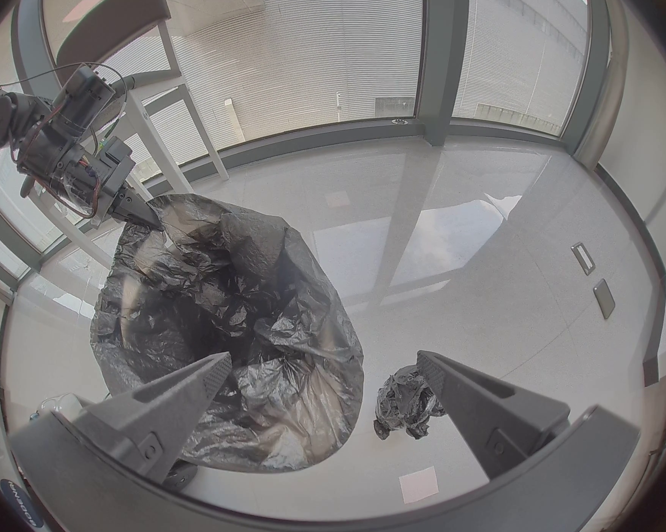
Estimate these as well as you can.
Query: Tell me the distance between the camera and the spot at (201, 168). Use m. Round it. Tell me briefly.
Result: Close to 0.64 meters.
Query: Tell me the distance between the camera and the spot at (329, 211). Use m. Round it. Tell me briefly.
Result: Close to 0.53 meters.
Query: Tell me the distance between the camera and the spot at (429, 97). Use m. Round it. Tell me briefly.
Result: Close to 0.58 meters.
Query: Tell me the distance between the camera and the spot at (402, 178). Use m. Round it. Tell me briefly.
Result: Close to 0.59 meters.
Query: Tell me the distance between the camera and the spot at (250, 115). Use m. Round it. Tell me briefly.
Result: Close to 0.61 meters.
